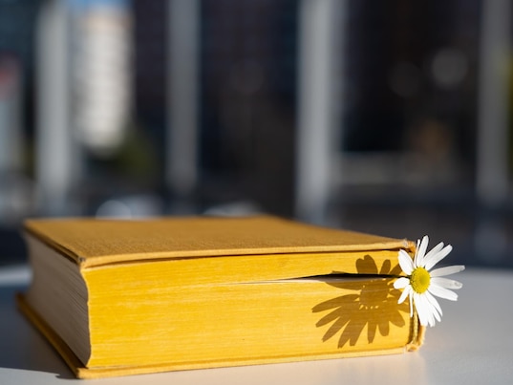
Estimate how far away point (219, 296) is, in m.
0.56
